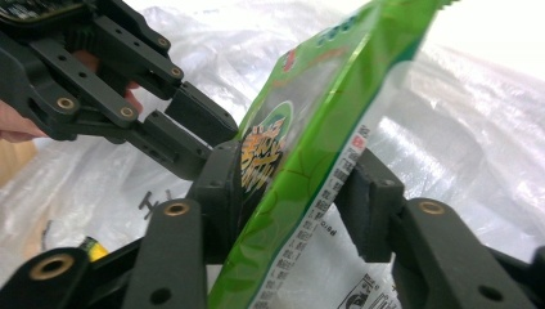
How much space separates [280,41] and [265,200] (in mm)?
174

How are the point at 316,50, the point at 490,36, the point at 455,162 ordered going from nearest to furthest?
the point at 316,50 < the point at 455,162 < the point at 490,36

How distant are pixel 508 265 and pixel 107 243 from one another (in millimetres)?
211

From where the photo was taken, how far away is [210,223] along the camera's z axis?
7.5cm

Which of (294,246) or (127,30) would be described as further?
(127,30)

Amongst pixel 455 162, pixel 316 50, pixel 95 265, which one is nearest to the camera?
pixel 95 265

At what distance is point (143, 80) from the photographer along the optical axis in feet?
0.52

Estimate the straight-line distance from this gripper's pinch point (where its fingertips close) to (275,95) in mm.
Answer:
34

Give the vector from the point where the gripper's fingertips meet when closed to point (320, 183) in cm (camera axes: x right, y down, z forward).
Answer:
(0.4, 0.1, -3.8)

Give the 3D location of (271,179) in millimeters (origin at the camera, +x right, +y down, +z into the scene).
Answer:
(0, 7, 79)

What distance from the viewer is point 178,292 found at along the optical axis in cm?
4.8

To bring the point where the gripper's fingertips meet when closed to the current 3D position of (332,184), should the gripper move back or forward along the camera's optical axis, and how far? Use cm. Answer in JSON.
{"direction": "back", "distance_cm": 3.8}

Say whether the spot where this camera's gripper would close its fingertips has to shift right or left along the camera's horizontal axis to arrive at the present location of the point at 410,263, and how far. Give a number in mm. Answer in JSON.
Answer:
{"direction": "right", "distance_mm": 25}

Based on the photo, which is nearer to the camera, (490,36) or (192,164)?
(192,164)

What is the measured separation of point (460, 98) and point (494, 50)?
37mm

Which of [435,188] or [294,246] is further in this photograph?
[435,188]

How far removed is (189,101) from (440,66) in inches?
5.82

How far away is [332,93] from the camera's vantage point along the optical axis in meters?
0.07

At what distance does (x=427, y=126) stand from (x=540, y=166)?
5.0cm

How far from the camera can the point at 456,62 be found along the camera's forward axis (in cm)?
16.3

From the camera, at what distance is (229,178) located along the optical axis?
0.08m

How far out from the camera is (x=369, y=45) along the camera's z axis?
67 mm

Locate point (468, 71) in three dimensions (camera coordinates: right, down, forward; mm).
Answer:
(112, -47, 158)

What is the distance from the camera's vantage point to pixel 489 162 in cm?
13.5

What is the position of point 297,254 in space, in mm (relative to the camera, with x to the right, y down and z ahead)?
(7, 28, 78)

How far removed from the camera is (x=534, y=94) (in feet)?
0.47
